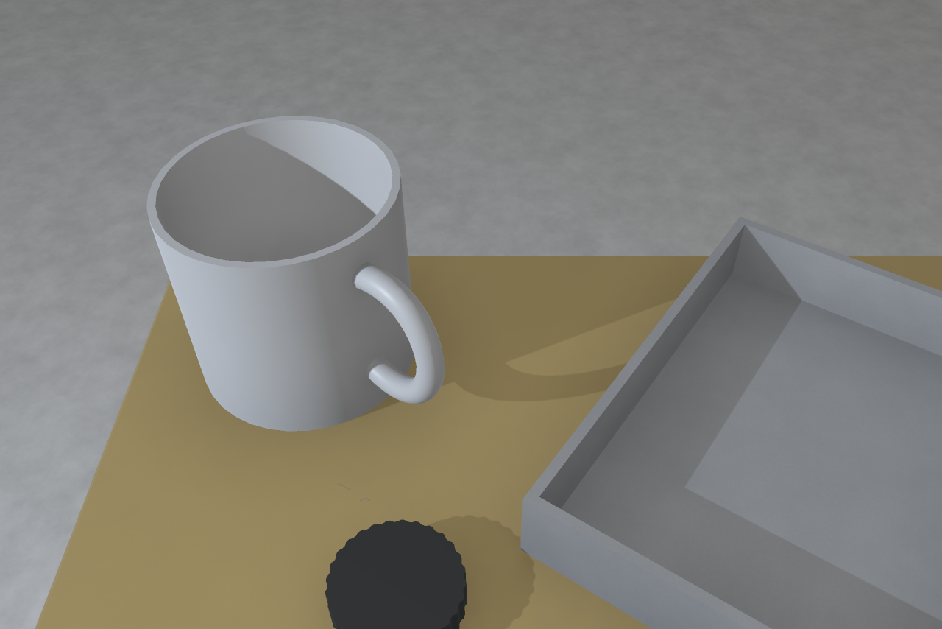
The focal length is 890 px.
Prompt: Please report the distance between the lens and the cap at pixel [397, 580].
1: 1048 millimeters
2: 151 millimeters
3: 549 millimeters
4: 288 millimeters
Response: 4: 288 millimeters

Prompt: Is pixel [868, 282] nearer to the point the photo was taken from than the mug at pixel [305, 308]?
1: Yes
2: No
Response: 2: No

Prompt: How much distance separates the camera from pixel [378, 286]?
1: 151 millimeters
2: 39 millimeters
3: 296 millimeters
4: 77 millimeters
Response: 3: 296 millimeters

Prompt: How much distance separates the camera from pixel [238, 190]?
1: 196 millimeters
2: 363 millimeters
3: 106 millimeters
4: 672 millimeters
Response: 2: 363 millimeters

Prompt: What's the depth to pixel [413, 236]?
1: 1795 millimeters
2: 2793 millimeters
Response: 1: 1795 millimeters

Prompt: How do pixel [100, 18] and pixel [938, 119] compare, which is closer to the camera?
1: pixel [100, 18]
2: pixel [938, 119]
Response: 2: pixel [938, 119]

